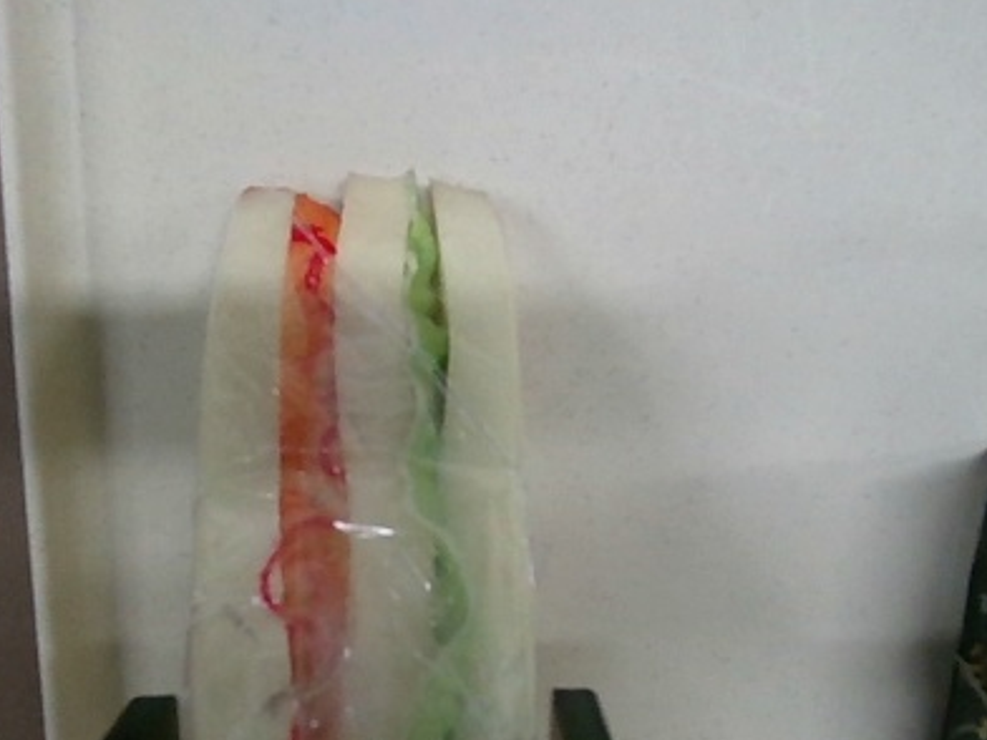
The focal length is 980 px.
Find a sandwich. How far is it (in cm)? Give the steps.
Pixel: (356, 728)
Edge pixels: (195, 585), (529, 592)
Span in pixels = sqrt((529 - 195)^2 + (592 - 585)^2) = 334 px
Physical span: about 4.7 cm
Depth = focal length * physical span / span in pixels = 980 * 4.7 / 334 = 13.8 cm
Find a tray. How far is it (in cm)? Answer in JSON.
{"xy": [872, 112], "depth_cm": 18.3}
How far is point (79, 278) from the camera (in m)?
0.191
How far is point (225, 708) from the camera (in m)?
0.127
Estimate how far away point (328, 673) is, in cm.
12.9
